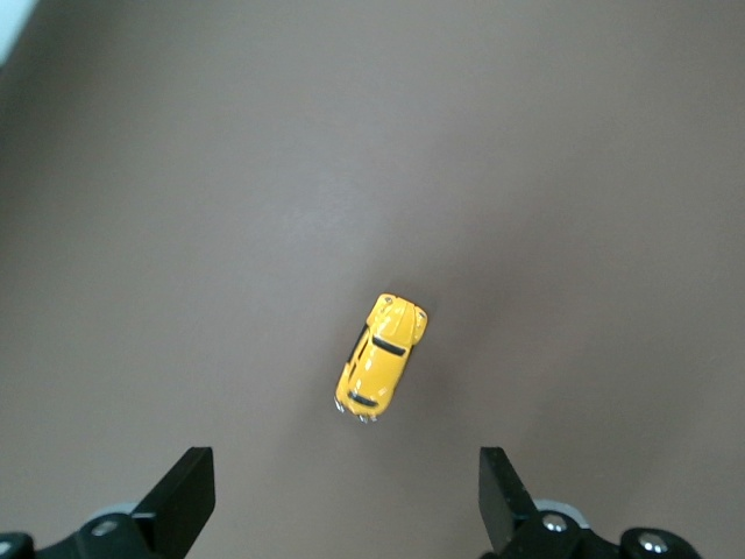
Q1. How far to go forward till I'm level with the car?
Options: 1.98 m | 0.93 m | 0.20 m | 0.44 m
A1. 0.20 m

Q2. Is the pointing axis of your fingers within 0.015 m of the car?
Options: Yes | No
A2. No

